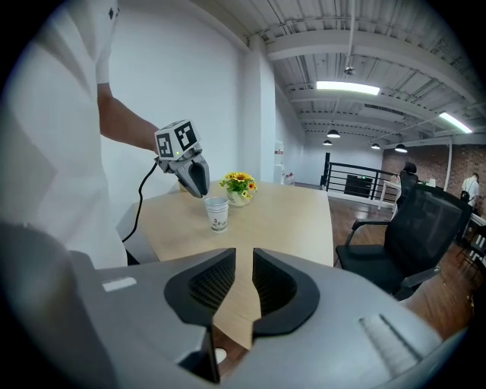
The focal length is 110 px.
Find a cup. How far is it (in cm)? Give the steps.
Pixel: (217, 213)
Endpoints: (216, 197), (216, 231)
Apparent size = 231 - 197 = 34 px
Real size ≈ 11.3 cm
Depth = focal length × real size / apparent size = 110 × 11.3 / 34 = 36.6 cm
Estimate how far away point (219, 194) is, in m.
0.718
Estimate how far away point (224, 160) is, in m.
1.163
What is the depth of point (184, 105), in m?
0.691
